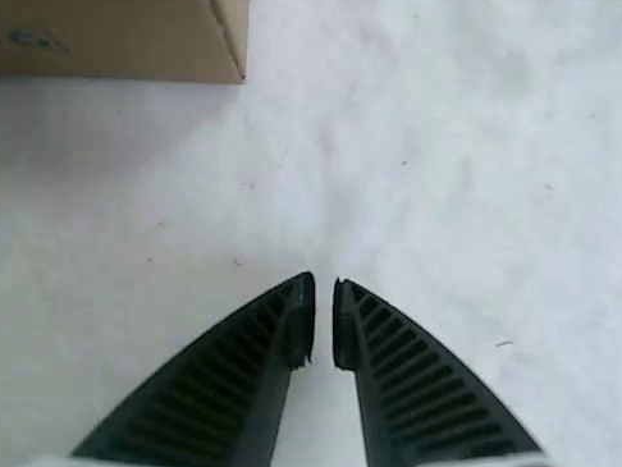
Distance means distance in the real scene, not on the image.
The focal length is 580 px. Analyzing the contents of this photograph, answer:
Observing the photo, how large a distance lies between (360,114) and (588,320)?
8.2 centimetres

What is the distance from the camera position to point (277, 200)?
15.2 cm

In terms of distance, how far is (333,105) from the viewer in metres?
0.154

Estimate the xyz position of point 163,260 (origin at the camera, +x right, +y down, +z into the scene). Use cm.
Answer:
(-3.8, 0.7, 15.1)

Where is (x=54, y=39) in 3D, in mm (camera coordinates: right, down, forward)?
(-52, -40, 122)

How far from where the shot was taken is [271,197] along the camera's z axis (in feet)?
0.499

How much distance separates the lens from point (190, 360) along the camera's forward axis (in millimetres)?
106

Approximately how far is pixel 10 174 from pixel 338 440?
108 mm

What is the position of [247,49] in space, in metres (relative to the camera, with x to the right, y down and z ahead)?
(-0.016, -0.048, 0.153)

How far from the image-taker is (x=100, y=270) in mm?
151

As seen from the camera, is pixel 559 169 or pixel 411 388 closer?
pixel 411 388

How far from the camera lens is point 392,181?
0.501 feet

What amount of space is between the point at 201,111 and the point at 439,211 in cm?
6.8

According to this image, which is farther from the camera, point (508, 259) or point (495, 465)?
point (508, 259)

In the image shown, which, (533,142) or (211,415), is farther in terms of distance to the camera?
(533,142)

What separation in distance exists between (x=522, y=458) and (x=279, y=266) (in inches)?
3.33

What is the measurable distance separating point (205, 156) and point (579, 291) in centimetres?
10.5

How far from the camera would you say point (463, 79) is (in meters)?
0.155

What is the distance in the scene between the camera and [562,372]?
149mm

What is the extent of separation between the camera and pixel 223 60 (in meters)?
0.132

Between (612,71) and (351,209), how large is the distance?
0.082 meters
